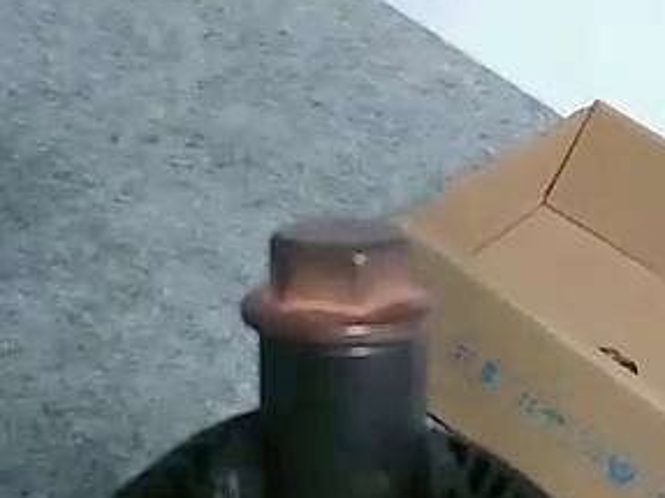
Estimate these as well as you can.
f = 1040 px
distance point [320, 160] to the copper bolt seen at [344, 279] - 0.298 metres
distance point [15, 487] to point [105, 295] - 0.074 metres
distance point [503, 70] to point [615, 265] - 0.152 metres
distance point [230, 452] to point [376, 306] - 0.023 metres
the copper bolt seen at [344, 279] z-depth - 0.110 metres
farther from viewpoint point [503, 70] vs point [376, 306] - point [503, 70]
